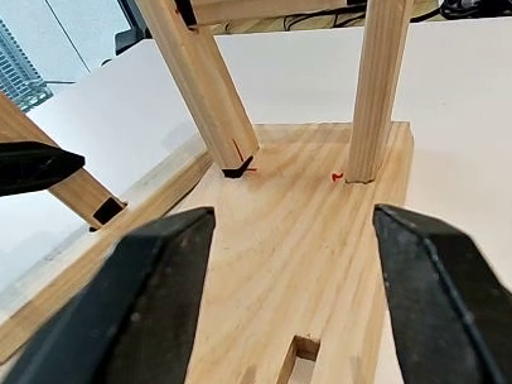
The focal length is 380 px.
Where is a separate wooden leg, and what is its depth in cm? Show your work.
Location: (378, 68)
Edges: (367, 20), (408, 26)
Span in the image = √((408 - 367)² + (26 - 20)²) = 41 px
Real span ≈ 2.0 cm
Depth = focal length · real span / span in the image = 380 · 2.0 / 41 = 18.5 cm
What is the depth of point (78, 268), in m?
0.250
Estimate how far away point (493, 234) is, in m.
0.212
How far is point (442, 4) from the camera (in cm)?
44.7
